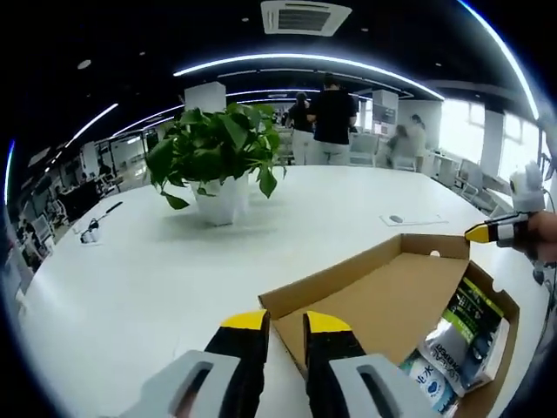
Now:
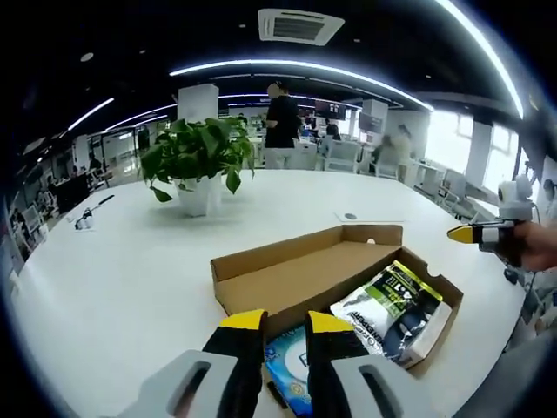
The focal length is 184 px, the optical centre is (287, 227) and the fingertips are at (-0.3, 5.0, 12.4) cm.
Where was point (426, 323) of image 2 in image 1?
[491, 343]
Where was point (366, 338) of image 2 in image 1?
[448, 370]
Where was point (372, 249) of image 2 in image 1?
[436, 263]
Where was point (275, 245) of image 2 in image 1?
[336, 267]
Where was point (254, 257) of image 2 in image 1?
[311, 285]
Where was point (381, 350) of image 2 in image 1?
[459, 380]
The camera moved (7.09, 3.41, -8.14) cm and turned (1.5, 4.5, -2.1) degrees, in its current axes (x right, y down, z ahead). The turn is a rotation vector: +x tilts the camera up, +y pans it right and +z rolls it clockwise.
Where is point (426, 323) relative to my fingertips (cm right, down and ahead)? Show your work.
In image 1: (491, 343)
Lens distortion: too large to triangulate
Depth by eye ≈ 17.4 cm
Right of the camera ≈ 19.3 cm
Down from the camera ≈ 13.3 cm
From the fingertips = (right, down, depth) - fingertips = (19.3, 13.3, 17.4) - (-0.3, 5.0, 12.4) = (19.6, 8.3, 5.0) cm
Between the fingers? no
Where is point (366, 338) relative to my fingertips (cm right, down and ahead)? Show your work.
In image 1: (448, 370)
Lens distortion: too large to triangulate
Depth by eye ≈ 18.4 cm
Right of the camera ≈ 10.0 cm
Down from the camera ≈ 13.9 cm
From the fingertips = (right, down, depth) - fingertips = (10.0, 13.9, 18.4) - (-0.3, 5.0, 12.4) = (10.3, 8.9, 6.0) cm
Between the fingers? no
